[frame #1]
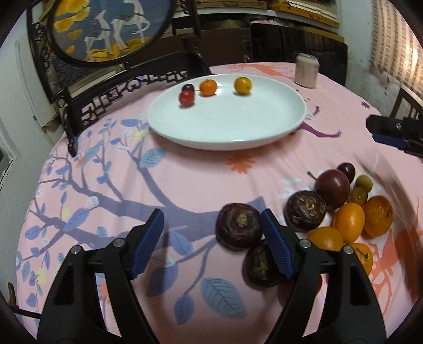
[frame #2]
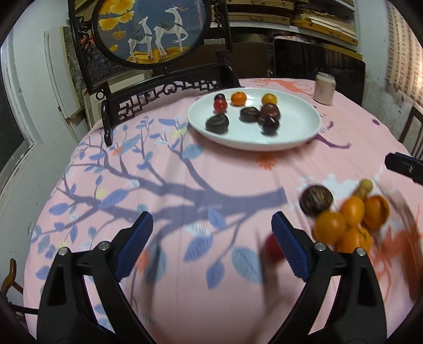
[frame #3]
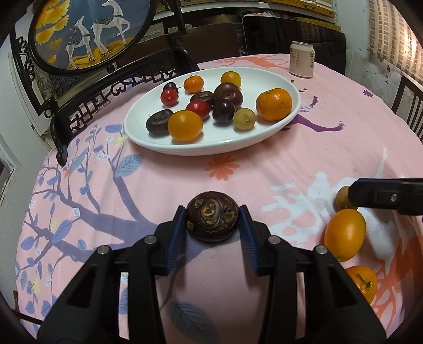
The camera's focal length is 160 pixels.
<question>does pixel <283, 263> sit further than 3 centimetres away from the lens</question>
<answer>yes</answer>
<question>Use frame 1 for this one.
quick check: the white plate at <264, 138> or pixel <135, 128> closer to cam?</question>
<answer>the white plate at <264, 138></answer>
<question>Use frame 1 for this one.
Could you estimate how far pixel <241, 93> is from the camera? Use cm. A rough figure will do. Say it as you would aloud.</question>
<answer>thirty centimetres</answer>
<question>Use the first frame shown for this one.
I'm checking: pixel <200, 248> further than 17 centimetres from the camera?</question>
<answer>no</answer>
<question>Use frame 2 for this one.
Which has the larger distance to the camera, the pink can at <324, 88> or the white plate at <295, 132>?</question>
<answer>the pink can</answer>
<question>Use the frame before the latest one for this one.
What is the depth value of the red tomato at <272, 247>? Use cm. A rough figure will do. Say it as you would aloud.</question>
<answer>fourteen centimetres</answer>
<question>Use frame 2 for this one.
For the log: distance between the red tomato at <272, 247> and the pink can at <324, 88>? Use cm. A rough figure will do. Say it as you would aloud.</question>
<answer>forty-four centimetres</answer>
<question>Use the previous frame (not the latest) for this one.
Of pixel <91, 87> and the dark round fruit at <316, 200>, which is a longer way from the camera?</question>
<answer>pixel <91, 87></answer>
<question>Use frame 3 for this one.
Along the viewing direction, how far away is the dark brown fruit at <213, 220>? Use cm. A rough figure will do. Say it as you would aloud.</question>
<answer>eleven centimetres</answer>
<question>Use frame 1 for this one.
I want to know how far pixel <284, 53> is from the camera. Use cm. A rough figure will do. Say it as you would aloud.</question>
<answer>one hundred seventy-two centimetres</answer>
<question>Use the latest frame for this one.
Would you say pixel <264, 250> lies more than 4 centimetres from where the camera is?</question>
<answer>yes</answer>
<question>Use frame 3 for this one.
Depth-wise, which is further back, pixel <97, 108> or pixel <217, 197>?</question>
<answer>pixel <97, 108></answer>
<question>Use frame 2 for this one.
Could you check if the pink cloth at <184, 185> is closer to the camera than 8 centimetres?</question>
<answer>no</answer>
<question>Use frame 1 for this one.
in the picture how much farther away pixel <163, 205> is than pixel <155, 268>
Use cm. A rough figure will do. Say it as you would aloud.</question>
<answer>four centimetres</answer>
